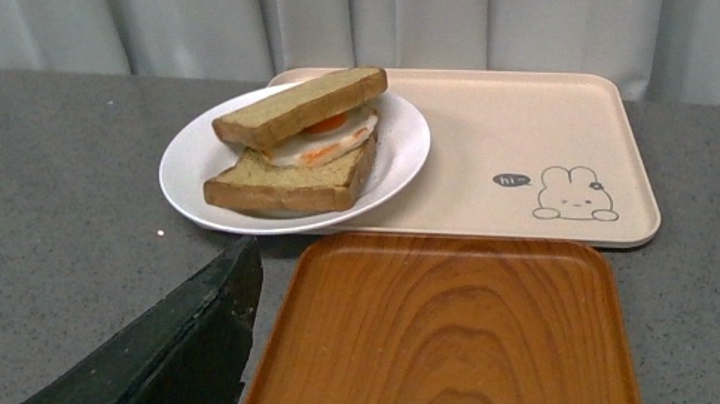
Using the gripper's own axes, the move from the fingertips to the orange wood-grain tray seen at column 445, row 351 is 0.8 centimeters left, 24.0 centimeters down and 16.9 centimeters forward.
The off-center distance of the toast seen at column 259, row 125 from the gripper centerline is 15.7 centimeters left.
In the pointing direction, the distance still to close between the jaws and the toast seen at column 259, row 125 is 33.0 centimeters.
